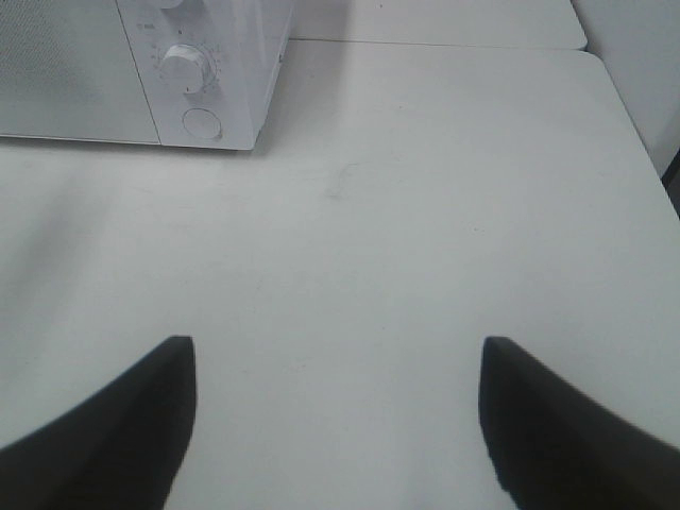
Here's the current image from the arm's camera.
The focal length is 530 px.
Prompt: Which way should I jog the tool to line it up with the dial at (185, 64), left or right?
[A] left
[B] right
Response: [A] left

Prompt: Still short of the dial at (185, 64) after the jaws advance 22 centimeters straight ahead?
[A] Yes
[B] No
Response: [A] Yes

